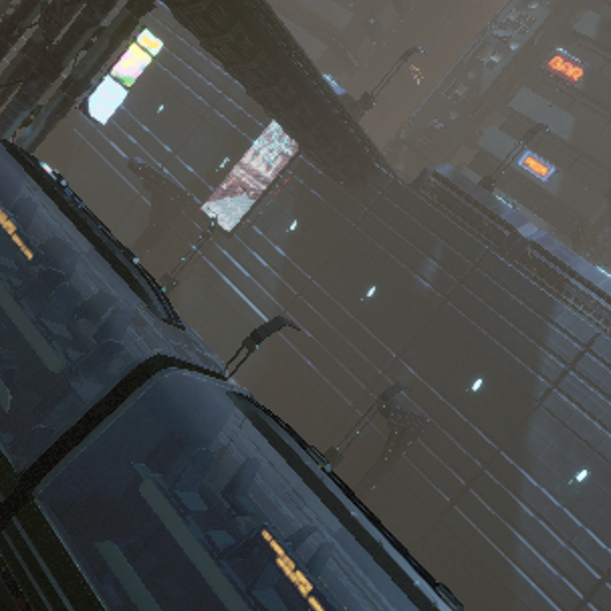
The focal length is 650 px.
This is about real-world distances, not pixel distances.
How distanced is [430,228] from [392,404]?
9.32 meters

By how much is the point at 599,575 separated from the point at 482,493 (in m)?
5.19

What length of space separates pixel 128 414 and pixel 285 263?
21845mm

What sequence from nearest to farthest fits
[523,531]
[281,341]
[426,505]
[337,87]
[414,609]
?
[414,609] < [523,531] < [426,505] < [281,341] < [337,87]

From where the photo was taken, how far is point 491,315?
25574mm

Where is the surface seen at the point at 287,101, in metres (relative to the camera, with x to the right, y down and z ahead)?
(-0.35, -7.53, 26.09)

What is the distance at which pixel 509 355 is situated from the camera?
2462cm

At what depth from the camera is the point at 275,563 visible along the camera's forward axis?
805 centimetres

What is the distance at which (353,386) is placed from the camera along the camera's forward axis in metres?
27.8

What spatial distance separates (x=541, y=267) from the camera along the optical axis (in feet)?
83.9

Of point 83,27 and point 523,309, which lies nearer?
point 83,27

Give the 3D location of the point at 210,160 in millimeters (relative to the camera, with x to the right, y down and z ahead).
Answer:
(-4428, -7311, 36508)

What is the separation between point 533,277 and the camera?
2596 cm

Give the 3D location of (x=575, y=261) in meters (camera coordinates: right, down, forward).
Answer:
(11.21, -1.82, 25.26)

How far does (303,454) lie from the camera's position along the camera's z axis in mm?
9396

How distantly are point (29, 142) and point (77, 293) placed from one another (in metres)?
10.9

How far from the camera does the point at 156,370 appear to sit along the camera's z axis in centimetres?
1072

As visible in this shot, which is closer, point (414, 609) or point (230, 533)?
point (414, 609)

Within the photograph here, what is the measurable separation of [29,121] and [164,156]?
15.9 meters

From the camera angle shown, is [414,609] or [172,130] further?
[172,130]

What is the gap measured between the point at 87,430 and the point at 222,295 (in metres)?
22.5

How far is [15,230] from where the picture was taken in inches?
495

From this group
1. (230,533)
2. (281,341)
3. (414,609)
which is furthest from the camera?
(281,341)
